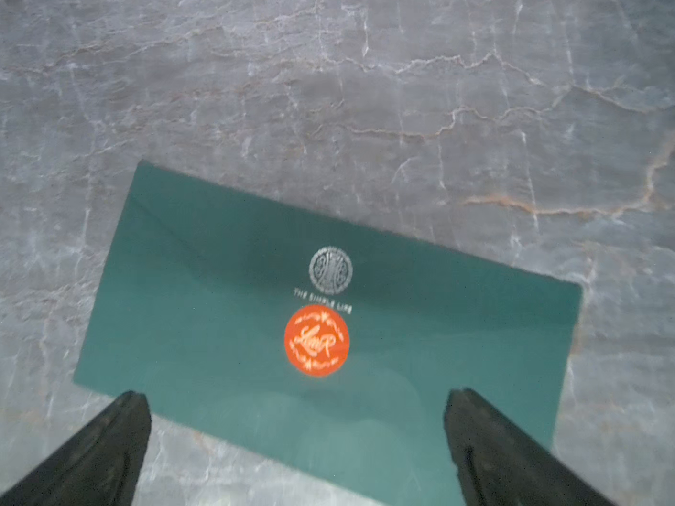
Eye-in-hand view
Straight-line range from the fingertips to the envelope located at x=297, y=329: 56 millimetres.
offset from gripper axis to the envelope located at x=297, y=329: Right 1 millimetre; down 23 millimetres.
